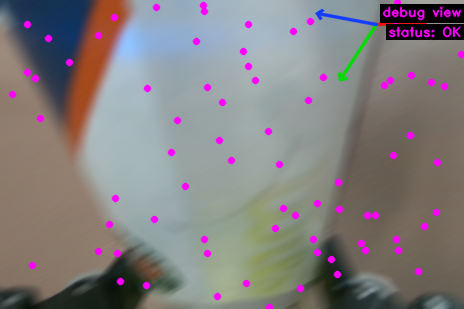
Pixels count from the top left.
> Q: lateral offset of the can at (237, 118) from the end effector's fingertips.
0.6 centimetres to the right
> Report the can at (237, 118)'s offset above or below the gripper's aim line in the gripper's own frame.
7.3 centimetres up
